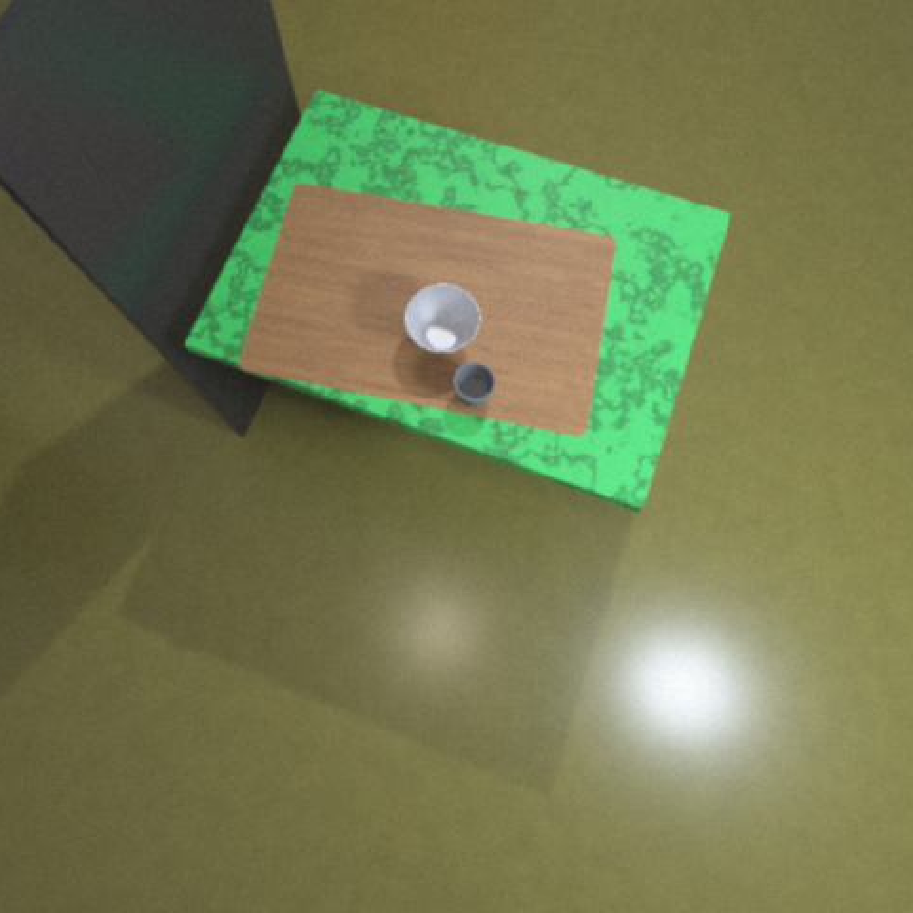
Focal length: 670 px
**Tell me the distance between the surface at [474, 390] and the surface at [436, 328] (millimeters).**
143 mm

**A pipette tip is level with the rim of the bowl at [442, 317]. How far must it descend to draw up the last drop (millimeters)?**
68 mm

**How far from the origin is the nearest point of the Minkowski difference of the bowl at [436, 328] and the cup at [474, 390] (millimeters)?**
29 mm

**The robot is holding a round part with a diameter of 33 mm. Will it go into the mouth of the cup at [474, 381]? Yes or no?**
yes

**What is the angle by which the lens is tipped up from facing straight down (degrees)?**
16 degrees

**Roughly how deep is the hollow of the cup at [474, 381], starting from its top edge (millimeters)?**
51 mm

